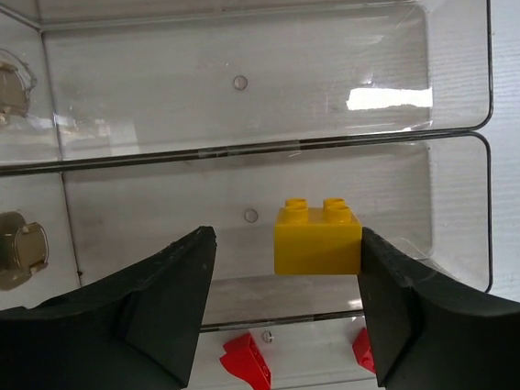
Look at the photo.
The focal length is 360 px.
Is the gripper situated to the left of the small red lego brick near 243,362?
Nope
Looking at the picture, are the fingertips to the right or to the left of the yellow brick near 316,240?
left
If someone dragged the yellow brick near 316,240 to the small red lego brick near 243,362, would that drag bring the object closer to the camera or farther from it?
farther
To bring the yellow brick near 316,240 over to the small red lego brick near 243,362, does the robot need to move it down or up in the image?
down
